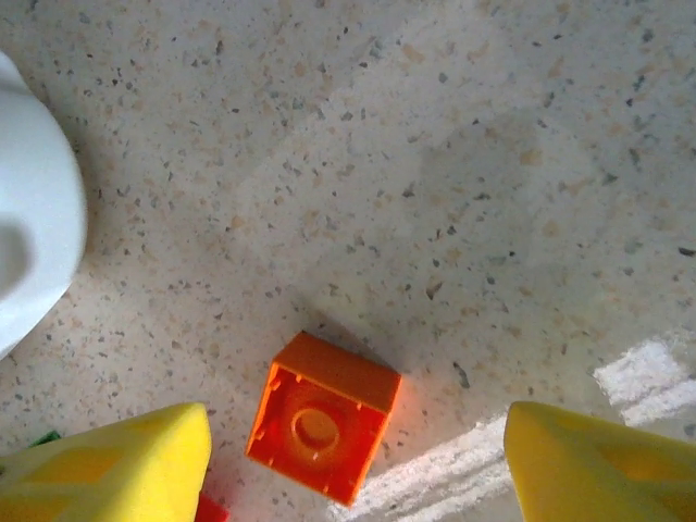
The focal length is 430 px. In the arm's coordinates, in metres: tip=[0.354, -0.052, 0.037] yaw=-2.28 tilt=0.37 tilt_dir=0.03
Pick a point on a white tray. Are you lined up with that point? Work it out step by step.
White tray: pixel (33, 250)
Going straight down, the gripper lands at: (367, 398)
Gap right in the picture: about -0.082 m
Gap up in the picture: about 0.036 m
Picture right, in the arm's axes = (cos(yaw), sin(yaw)) = (cos(-2.28), sin(-2.28)) = (-0.651, -0.759)
Picture up, in the arm's axes = (-sin(yaw), cos(yaw)) = (0.759, -0.651)
Move = gap right * picture right + gap up * picture up = -0.082 * (-0.651, -0.759) + 0.036 * (0.759, -0.651) = (0.081, 0.039) m
Goal = tip + move = (0.354, -0.052) + (0.081, 0.039) = (0.435, -0.013) m
Length of the move = sqrt(0.081^2 + 0.039^2) = 0.090 m
Lined up (within 0.02 m)? 0.090 >= 0.02, so no
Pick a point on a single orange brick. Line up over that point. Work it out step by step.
Single orange brick: pixel (323, 432)
Going straight down, the gripper lands at: (367, 398)
Gap right in the picture: about -0.012 m
Gap up in the picture: about -0.012 m
Picture right, in the arm's axes = (cos(yaw), sin(yaw)) = (cos(-2.28), sin(-2.28)) = (-0.651, -0.759)
Picture up, in the arm's axes = (-sin(yaw), cos(yaw)) = (0.759, -0.651)
Move = gap right * picture right + gap up * picture up = -0.012 * (-0.651, -0.759) + (-0.012) * (0.759, -0.651) = (-0.001, 0.017) m
Goal = tip + move = (0.354, -0.052) + (-0.001, 0.017) = (0.353, -0.035) m
Length of the move = sqrt((-0.001)^2 + 0.017^2) = 0.017 m
Lined up before the move (within 0.02 m)? 0.017 < 0.02, so yes
